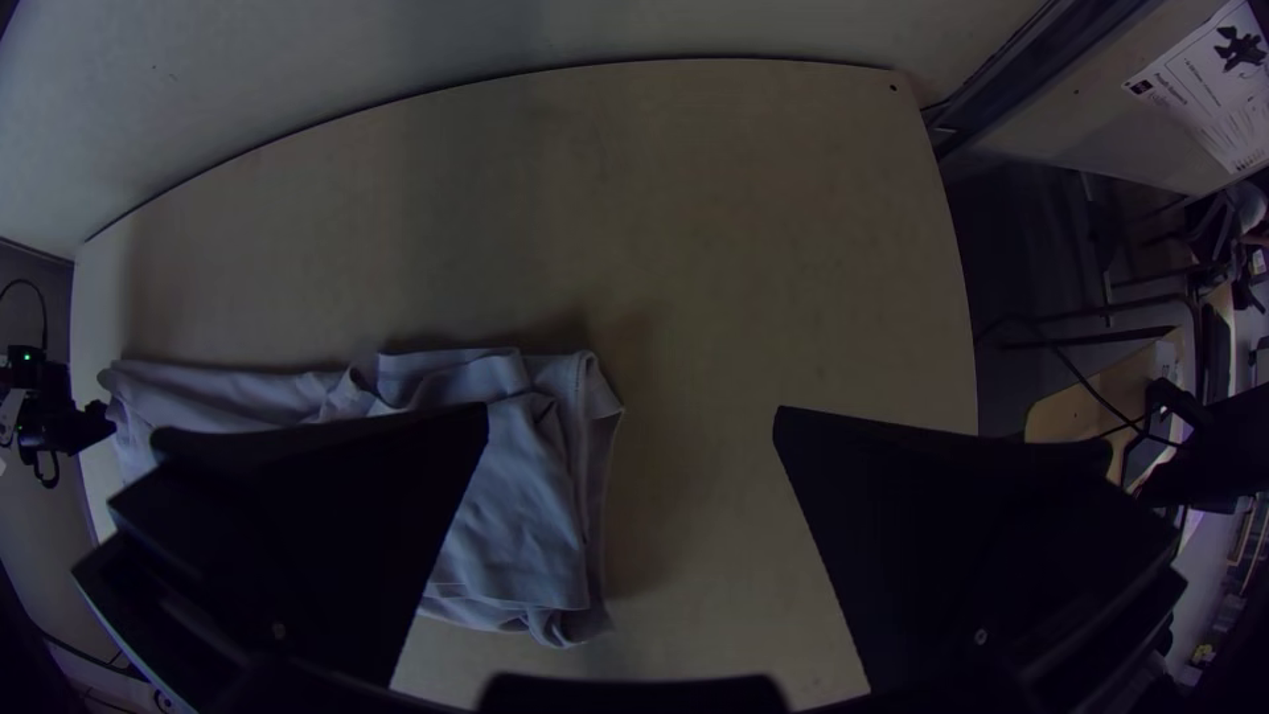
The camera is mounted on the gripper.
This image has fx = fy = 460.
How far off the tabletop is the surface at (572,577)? 4.5 centimetres
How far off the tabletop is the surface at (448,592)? 3.5 centimetres
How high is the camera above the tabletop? 28.4 centimetres
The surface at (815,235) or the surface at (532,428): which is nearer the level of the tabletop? the surface at (815,235)
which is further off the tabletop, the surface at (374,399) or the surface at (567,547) the surface at (567,547)
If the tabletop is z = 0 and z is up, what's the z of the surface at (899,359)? 0.0 centimetres
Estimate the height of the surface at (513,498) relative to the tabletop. 4.0 centimetres
